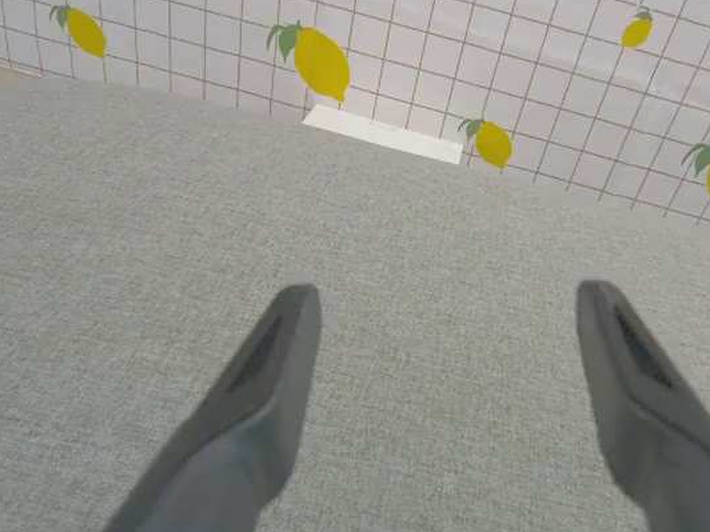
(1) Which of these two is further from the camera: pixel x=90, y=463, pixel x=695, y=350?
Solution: Pixel x=695, y=350
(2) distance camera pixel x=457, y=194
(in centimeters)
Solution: 37.1 cm
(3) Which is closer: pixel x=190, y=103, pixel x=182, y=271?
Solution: Pixel x=182, y=271
